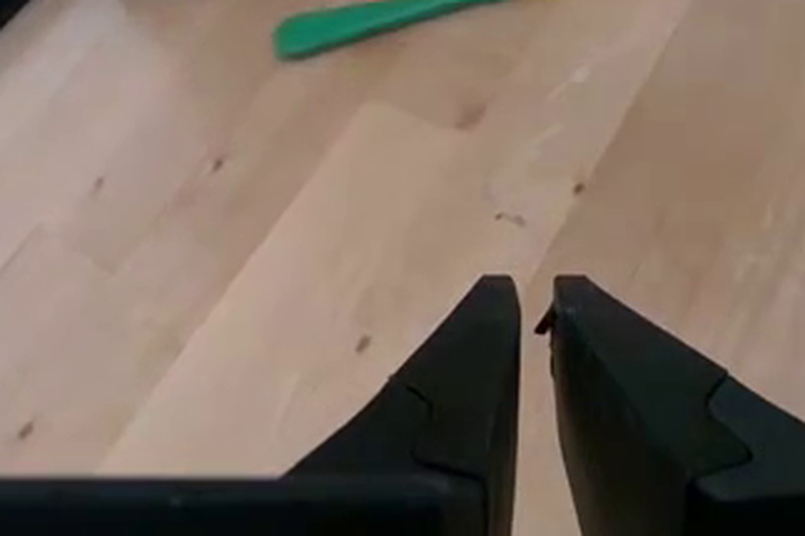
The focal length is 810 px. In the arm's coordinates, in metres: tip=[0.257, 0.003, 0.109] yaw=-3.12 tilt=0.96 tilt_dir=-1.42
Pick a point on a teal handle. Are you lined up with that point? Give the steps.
Teal handle: at (322, 31)
Spot straight below the gripper: (584, 518)
Offset right in the image ≈ -0.087 m
Offset up in the image ≈ 0.192 m
Image right, in the arm's axes = (cos(yaw), sin(yaw)) = (cos(-3.12), sin(-3.12)) = (-1.000, -0.022)
Image up, in the arm's axes = (-sin(yaw), cos(yaw)) = (0.022, -1.000)
Move = offset right × image right + offset up × image up = -0.087 × (-1.000, -0.022) + 0.192 × (0.022, -1.000) = (0.091, -0.190) m
Target = tip + move = (0.257, 0.003) + (0.091, -0.190) = (0.348, -0.187) m
Distance to move = √(0.091² + (-0.190)²) = 0.211 m
Lined up (within 0.02 m)? 0.211 ≥ 0.02, so no
